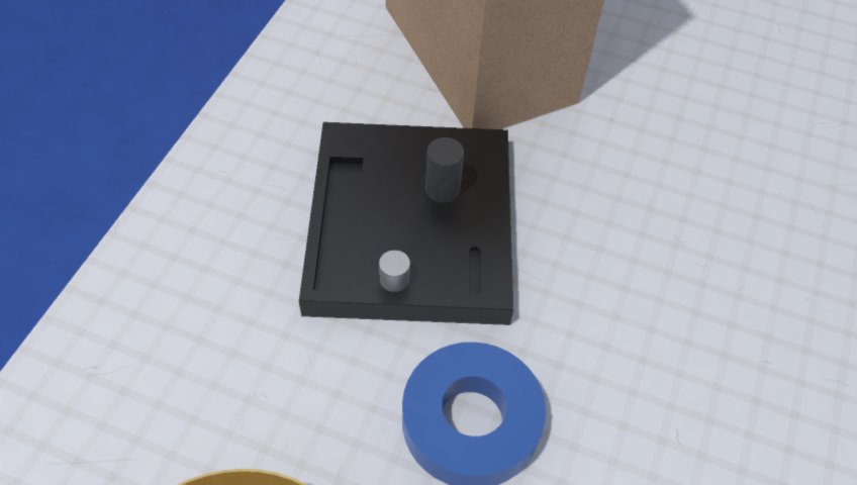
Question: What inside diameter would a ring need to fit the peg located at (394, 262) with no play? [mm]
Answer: 16 mm

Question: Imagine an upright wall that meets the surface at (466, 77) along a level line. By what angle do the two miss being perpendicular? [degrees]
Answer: 90 degrees

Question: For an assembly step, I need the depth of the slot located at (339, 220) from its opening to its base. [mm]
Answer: 6 mm

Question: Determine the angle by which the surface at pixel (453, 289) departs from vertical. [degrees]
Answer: 90 degrees

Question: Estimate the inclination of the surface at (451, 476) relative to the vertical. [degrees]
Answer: 1 degree

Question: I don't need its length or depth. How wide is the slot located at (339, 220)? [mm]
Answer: 20 mm

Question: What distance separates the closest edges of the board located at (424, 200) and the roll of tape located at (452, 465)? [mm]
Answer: 21 mm

